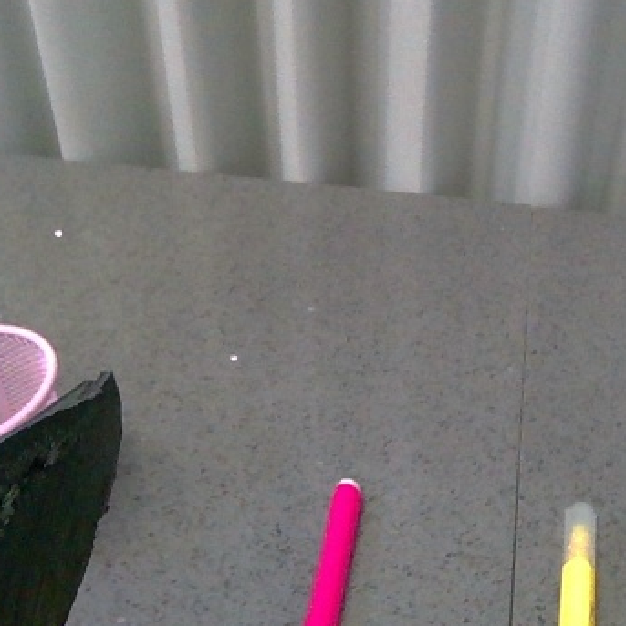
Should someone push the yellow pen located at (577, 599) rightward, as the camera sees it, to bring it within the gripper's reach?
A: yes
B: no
B
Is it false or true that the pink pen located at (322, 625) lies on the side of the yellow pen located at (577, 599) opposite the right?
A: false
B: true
B
